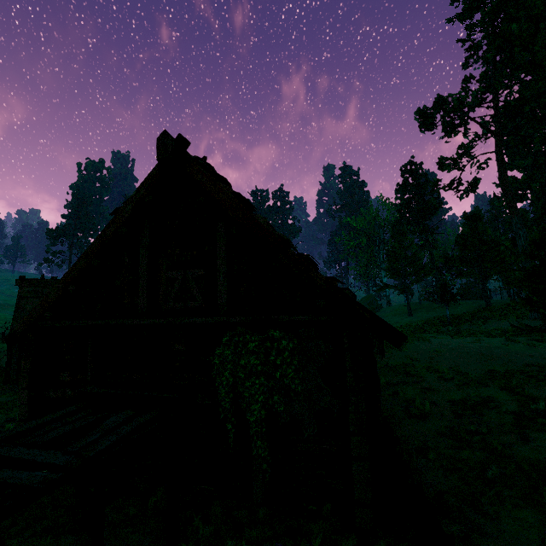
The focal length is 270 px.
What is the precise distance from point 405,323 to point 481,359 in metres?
23.0

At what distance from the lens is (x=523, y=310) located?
85.5 feet

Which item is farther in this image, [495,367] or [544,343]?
[544,343]

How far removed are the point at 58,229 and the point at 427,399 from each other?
77811 millimetres

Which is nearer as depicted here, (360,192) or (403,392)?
(403,392)

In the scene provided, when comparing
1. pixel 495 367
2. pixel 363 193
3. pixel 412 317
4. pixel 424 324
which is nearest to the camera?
pixel 495 367

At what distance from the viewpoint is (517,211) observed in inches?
973

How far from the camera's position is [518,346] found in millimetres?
16875

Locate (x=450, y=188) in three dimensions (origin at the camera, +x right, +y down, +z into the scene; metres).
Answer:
(19.40, -9.21, 29.92)

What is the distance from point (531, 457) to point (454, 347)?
1182 centimetres

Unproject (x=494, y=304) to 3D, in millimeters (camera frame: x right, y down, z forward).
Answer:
(25316, 3658, 31219)

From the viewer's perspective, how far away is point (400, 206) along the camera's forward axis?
44.3 m

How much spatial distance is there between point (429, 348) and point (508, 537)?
541 inches

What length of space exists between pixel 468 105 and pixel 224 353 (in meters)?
35.9

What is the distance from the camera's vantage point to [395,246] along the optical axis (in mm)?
40500

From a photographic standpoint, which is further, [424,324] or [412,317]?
[412,317]

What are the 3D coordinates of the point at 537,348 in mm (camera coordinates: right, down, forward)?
(15823, 4524, 16359)

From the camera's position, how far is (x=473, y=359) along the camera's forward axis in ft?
45.8

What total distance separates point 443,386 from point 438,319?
982 inches

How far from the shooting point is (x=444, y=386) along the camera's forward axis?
1070cm

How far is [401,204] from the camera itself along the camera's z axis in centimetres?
4438

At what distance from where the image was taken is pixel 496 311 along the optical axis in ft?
91.5

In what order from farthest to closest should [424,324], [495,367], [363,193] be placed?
[363,193] > [424,324] > [495,367]
